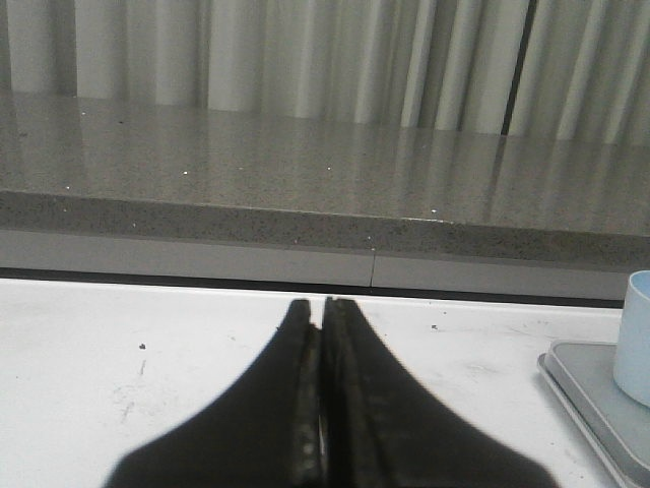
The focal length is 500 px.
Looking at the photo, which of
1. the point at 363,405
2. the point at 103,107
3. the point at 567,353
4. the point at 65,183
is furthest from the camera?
the point at 103,107

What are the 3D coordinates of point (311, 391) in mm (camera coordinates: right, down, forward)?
(-2, 28, 81)

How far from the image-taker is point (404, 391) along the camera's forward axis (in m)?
0.078

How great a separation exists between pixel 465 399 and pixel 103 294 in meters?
0.365

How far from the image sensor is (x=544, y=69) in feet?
3.259

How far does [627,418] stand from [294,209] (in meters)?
0.334

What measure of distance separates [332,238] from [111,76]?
0.666 m

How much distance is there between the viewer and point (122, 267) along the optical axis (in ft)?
1.761

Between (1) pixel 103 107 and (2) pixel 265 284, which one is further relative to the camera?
(1) pixel 103 107

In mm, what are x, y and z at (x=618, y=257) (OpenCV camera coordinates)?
(326, 41, 561)

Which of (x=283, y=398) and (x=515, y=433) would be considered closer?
(x=283, y=398)

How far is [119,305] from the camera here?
496 mm

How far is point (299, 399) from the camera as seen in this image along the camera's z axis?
0.250 ft

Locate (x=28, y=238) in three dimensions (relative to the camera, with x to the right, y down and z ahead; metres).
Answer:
(-0.305, 0.018, 0.517)

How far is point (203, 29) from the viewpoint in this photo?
956 millimetres

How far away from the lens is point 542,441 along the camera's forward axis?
0.372 meters

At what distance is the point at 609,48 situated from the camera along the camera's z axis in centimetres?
96.7

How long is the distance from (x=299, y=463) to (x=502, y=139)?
1026 millimetres

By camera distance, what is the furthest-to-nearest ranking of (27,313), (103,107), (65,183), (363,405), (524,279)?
(103,107) → (524,279) → (65,183) → (27,313) → (363,405)

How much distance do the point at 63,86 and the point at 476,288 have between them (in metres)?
0.866

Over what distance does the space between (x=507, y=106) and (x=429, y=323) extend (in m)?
0.660

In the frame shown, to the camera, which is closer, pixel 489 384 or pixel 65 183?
pixel 489 384

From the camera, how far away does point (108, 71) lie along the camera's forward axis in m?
0.956
